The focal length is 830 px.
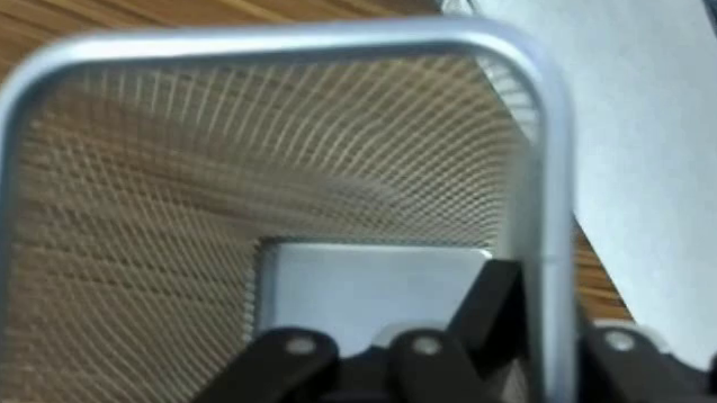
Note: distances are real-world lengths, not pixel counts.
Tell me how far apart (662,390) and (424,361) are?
0.033m

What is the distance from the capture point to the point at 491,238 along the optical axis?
0.703 ft

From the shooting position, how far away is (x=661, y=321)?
25.80 inches

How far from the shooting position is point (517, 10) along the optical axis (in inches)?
25.28

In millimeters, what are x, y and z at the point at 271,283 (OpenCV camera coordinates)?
(-24, 23, 228)

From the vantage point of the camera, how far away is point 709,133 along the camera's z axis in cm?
73.6

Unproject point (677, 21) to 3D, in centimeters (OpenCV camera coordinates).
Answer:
(28.9, -16.3, 75.4)

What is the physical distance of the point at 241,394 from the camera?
0.369ft

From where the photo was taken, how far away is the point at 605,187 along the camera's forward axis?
641mm

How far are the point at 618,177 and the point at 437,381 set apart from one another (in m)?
0.573

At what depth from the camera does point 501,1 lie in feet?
2.113

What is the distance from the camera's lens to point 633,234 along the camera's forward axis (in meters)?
0.650

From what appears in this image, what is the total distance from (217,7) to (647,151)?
0.507 meters
